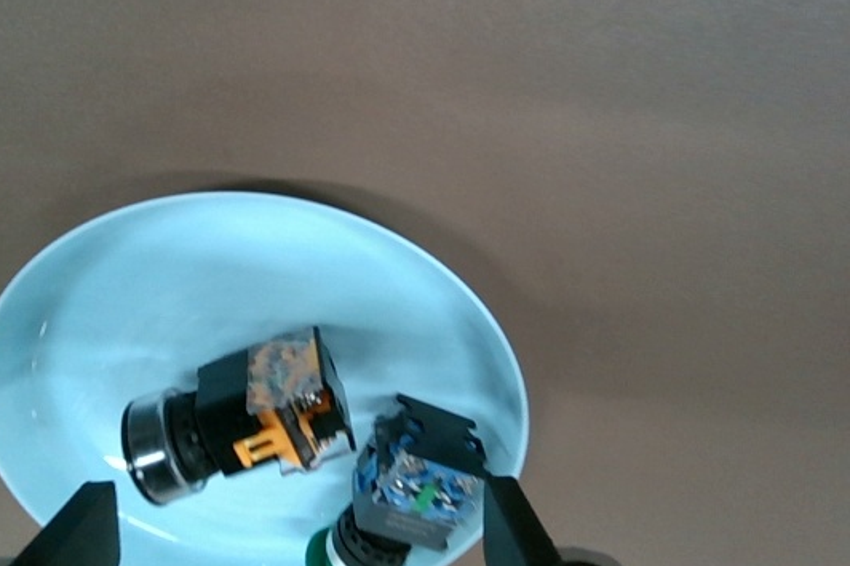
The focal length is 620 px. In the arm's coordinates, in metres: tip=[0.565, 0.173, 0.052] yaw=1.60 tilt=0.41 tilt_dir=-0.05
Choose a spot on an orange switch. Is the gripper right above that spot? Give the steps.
Orange switch: at (251, 418)
Going straight down, the gripper lands at: (310, 434)
Gap right in the image ≈ -0.017 m
Gap up in the image ≈ 0.005 m
Image right, in the arm's axes = (cos(yaw), sin(yaw)) = (cos(1.60), sin(1.60)) = (-0.029, 1.000)
Image up, in the arm's axes = (-sin(yaw), cos(yaw)) = (-1.000, -0.029)
Move = gap right × image right + gap up × image up = -0.017 × (-0.029, 1.000) + 0.005 × (-1.000, -0.029) = (-0.005, -0.017) m
Target = tip + move = (0.565, 0.173) + (-0.005, -0.017) = (0.560, 0.156) m
Length of the move = √((-0.005)² + (-0.017)²) = 0.018 m
Lined up (within 0.02 m)? 0.018 < 0.02, so yes
